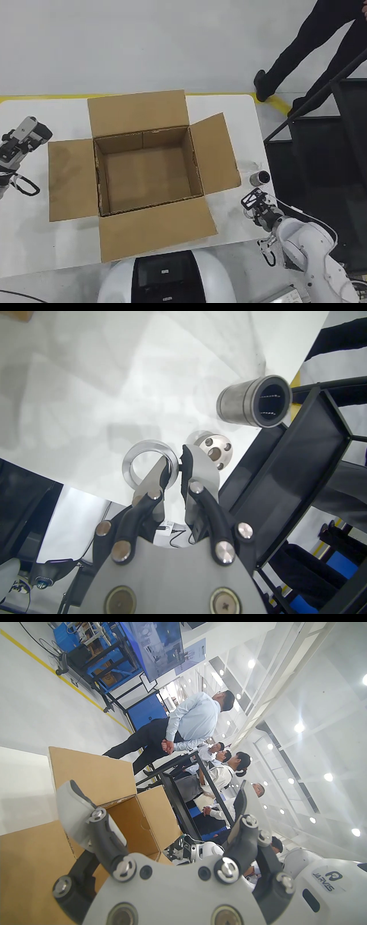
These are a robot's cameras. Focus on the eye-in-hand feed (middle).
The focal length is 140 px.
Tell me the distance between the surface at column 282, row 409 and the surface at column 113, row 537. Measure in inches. Roughly 7.3 inches.
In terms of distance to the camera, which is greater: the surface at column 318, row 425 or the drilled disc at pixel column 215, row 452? The surface at column 318, row 425 is more distant.
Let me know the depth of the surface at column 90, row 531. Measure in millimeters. I'd estimate 474 millimeters.
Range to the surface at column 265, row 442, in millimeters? About 916 millimeters.
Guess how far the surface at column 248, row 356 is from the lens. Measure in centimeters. Estimated at 18.0 centimeters.
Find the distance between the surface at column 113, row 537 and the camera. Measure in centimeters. Roughly 6.7 centimeters from the viewpoint.
